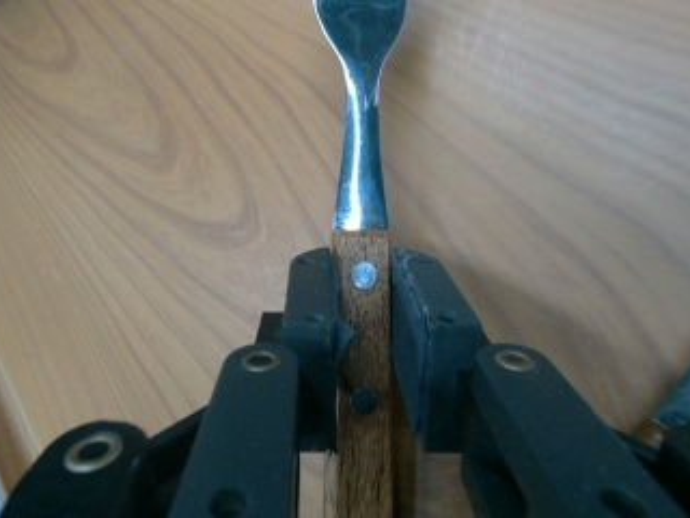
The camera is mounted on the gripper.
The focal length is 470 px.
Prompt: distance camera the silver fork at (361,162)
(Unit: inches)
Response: Roughly 4 in from the viewpoint.

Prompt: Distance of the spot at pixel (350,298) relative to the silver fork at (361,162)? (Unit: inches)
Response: I'd say 1 in.

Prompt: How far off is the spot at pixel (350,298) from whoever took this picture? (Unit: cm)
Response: 9 cm or so.

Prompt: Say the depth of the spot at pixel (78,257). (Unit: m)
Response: Estimated at 0.18 m.

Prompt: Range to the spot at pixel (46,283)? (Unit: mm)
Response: It's 181 mm away.

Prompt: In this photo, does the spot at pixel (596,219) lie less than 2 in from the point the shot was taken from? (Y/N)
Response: N

